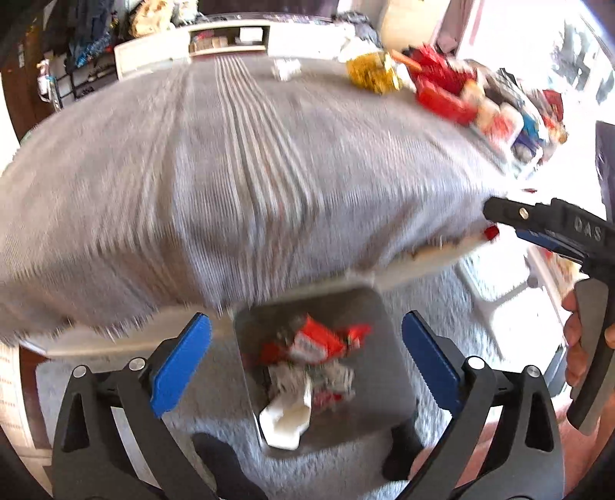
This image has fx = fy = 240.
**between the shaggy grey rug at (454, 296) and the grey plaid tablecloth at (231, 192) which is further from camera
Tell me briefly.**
The shaggy grey rug, I'd say.

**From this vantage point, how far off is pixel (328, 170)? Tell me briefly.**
I'd say 184 mm.

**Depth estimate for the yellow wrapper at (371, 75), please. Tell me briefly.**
About 311 mm from the camera.

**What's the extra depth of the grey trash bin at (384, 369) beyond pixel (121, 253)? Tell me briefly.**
128 mm more distance.

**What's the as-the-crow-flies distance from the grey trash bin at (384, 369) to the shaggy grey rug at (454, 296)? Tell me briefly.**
It's about 474 mm.

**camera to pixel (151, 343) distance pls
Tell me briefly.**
Around 361 mm.

